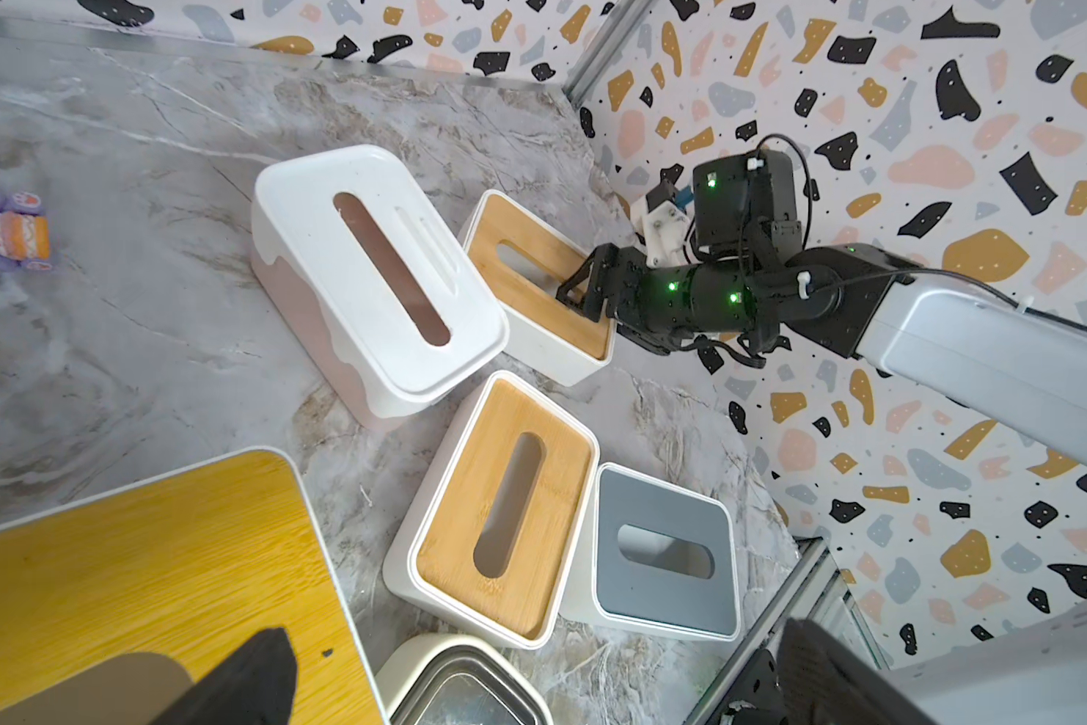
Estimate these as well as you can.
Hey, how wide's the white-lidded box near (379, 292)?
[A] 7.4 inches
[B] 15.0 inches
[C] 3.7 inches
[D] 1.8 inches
A
